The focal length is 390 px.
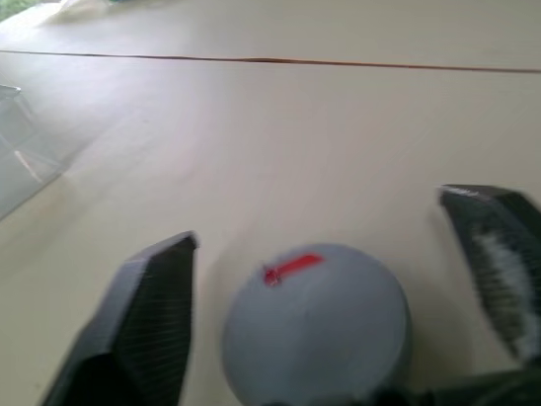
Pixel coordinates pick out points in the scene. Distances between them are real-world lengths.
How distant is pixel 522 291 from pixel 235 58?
9.16 inches

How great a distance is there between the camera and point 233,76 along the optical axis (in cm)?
24.2

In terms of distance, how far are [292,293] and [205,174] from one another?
9.8 centimetres

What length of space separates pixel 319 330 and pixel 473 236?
1.51 inches

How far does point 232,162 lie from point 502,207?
12.2 centimetres

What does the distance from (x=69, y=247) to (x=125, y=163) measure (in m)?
0.054

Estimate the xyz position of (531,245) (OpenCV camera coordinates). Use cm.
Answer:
(4.4, 0.7, 6.4)

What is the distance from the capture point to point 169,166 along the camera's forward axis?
0.625 ft

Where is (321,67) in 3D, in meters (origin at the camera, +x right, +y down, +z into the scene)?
(0.028, -0.075, 0.216)

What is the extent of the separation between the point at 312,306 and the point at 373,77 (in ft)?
0.464

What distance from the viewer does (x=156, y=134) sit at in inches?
8.51

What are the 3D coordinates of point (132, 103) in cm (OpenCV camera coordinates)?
(-9.0, -6.5, 25.6)

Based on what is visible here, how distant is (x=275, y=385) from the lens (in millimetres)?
77

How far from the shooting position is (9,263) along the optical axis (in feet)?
0.576

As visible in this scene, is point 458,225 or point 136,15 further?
point 136,15

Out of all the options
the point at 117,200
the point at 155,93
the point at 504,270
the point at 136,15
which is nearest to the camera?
the point at 504,270

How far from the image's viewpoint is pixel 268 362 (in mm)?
83

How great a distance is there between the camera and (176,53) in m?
0.298

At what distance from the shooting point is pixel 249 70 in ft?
0.794

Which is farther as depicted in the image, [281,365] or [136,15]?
[136,15]

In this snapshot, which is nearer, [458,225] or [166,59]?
[458,225]

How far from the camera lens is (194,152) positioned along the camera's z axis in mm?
193

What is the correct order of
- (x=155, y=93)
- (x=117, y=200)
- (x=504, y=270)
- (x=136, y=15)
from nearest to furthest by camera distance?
(x=504, y=270) → (x=117, y=200) → (x=155, y=93) → (x=136, y=15)
